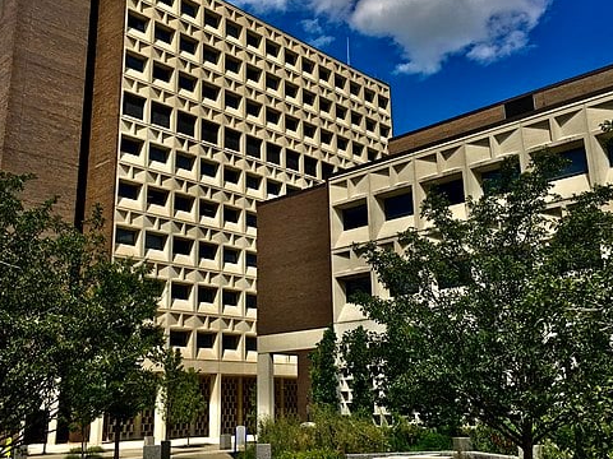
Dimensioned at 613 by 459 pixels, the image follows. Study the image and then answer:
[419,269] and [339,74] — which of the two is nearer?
[419,269]

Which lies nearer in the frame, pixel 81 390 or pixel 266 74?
pixel 81 390

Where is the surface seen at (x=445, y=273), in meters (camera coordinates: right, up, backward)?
(2.39, -0.76, -12.07)

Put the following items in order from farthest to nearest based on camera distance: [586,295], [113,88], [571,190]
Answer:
[113,88] > [571,190] > [586,295]

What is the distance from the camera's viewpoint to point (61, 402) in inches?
514

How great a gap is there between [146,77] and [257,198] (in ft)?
42.1

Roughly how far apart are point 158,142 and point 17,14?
12.6 m

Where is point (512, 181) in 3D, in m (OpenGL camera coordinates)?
(3.59, 0.84, -12.13)

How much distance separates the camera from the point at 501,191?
12.3 metres

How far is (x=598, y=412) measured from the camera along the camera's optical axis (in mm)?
7168

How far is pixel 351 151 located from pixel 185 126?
63.9ft

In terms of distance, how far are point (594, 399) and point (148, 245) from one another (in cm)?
4195

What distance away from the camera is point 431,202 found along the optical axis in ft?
42.5

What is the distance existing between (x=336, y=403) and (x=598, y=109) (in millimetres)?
15545

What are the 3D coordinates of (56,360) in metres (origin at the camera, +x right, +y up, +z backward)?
(-4.41, -2.31, -12.20)

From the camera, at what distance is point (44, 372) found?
1185cm

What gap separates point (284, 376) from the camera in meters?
53.3

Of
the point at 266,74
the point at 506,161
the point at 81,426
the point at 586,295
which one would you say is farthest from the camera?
the point at 266,74

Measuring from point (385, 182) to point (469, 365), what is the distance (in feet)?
73.6

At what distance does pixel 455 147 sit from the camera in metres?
30.1

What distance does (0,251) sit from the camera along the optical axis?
12.4m

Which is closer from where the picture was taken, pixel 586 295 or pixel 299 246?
pixel 586 295

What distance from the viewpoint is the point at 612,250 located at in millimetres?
9229
